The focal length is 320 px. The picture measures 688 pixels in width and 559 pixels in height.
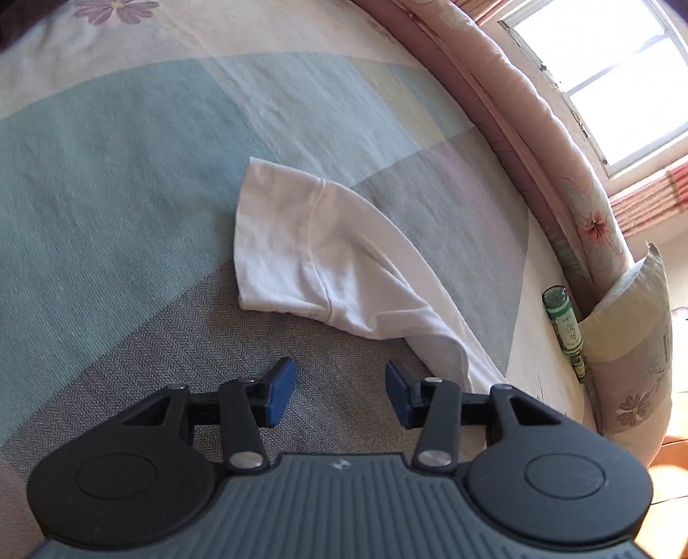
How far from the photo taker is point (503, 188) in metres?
0.579

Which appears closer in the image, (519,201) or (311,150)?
(311,150)

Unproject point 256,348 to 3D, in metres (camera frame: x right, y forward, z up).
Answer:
(-0.042, 0.156, -0.029)

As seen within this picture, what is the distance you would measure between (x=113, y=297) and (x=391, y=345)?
0.161 m

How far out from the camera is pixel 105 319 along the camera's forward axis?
11.5cm

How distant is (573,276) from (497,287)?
21.58 inches

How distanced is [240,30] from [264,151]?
198 millimetres

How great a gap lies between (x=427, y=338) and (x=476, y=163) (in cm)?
45.4

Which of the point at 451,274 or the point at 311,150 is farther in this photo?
the point at 451,274

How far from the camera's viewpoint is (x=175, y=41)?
0.627ft

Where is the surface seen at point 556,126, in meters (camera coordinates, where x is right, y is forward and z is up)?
(0.499, 0.545, 0.379)

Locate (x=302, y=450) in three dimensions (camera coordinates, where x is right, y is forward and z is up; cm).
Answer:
(-1.9, 14.9, -8.2)

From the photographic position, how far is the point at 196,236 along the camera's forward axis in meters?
0.156

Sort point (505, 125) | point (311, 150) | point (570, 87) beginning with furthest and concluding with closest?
point (570, 87) → point (505, 125) → point (311, 150)

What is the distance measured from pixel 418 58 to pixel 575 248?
616 mm

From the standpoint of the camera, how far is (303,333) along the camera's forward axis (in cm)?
17.3

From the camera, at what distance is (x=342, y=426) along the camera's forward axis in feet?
0.550

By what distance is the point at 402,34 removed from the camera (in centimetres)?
59.9

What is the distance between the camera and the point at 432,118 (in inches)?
18.25

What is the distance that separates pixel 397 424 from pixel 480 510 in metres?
0.152

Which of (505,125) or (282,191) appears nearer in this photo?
(282,191)

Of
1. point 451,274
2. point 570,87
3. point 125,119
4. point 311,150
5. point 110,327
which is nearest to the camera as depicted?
point 110,327

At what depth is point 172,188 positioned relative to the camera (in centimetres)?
15.5
